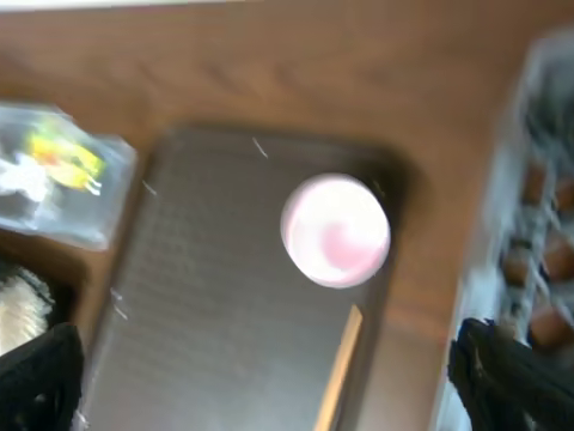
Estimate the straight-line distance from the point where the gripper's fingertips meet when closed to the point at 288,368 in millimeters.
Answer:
296

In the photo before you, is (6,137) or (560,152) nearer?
(560,152)

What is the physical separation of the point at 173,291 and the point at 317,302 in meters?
0.162

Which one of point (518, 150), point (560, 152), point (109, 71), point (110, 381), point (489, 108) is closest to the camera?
point (518, 150)

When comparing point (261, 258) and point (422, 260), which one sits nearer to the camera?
point (422, 260)

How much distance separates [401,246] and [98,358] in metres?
0.358

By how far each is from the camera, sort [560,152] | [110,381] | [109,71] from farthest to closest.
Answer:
[109,71]
[110,381]
[560,152]

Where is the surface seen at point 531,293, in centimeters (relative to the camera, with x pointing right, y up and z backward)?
(19.3, -6.2, -32.0)

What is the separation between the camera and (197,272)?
420mm

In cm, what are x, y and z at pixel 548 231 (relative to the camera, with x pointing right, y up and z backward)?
(20.9, -1.3, -32.5)

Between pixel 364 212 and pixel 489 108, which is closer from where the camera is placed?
pixel 364 212

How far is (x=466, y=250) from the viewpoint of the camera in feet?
1.144

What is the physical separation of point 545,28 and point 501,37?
0.116 ft

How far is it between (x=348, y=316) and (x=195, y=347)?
0.538 ft

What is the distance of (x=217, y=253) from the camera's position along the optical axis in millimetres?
418

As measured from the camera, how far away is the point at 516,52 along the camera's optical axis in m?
0.372

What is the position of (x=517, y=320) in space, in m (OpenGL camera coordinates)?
(0.181, -0.083, -0.318)

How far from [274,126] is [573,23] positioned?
288mm

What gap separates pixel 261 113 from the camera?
0.440 m

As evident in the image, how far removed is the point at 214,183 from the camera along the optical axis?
1.434 ft

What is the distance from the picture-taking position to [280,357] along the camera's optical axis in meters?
0.374

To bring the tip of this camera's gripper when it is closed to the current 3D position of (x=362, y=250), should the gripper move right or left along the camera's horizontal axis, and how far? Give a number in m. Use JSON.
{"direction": "right", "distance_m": 0.063}

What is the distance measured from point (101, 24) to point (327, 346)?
1.803 ft

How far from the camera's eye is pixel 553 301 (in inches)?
12.42

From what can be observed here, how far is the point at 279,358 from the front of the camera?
374 mm

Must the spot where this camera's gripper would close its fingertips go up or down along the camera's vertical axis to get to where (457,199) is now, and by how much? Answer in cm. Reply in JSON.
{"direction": "up", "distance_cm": 4.9}

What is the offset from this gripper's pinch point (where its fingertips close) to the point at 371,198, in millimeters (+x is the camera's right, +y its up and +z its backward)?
(69, 47, -201)
